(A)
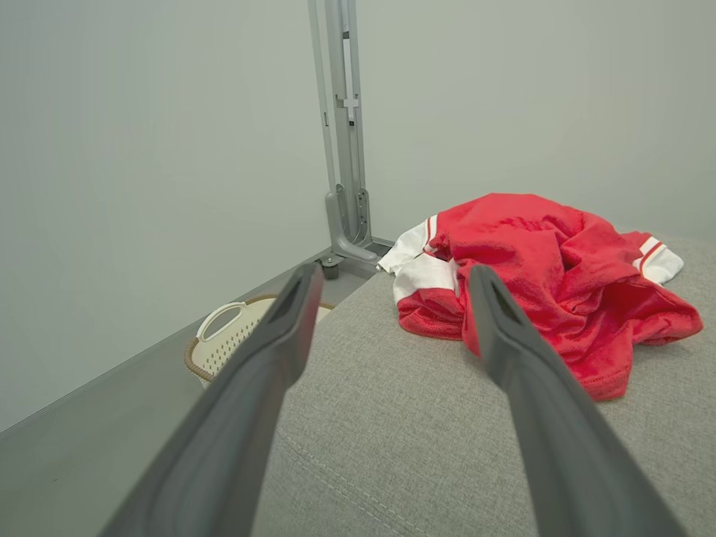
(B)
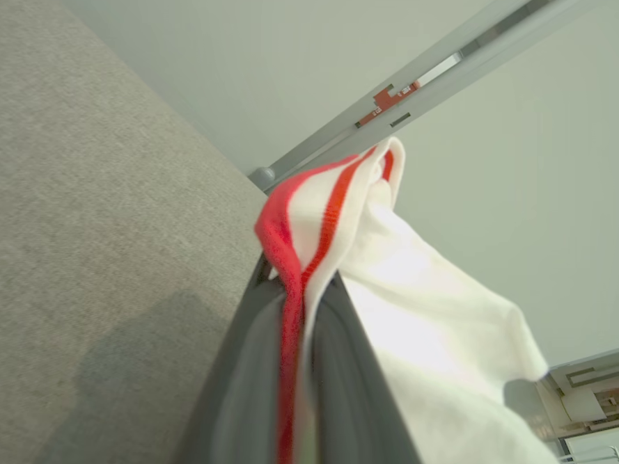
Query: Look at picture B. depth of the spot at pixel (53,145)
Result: around 169 mm
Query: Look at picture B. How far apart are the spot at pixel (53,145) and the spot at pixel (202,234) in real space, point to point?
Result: around 101 mm
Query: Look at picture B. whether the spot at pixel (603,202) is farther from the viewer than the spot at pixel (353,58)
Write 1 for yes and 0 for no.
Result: 1
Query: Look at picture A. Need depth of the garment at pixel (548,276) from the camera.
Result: around 266 mm
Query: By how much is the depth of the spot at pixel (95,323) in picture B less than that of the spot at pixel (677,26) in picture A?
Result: 406 mm
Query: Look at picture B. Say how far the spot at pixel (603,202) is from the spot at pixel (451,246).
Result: around 278 mm
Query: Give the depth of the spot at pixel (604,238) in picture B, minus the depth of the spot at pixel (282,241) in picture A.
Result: -270 mm
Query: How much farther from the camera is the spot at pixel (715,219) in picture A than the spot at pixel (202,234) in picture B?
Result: 405 mm
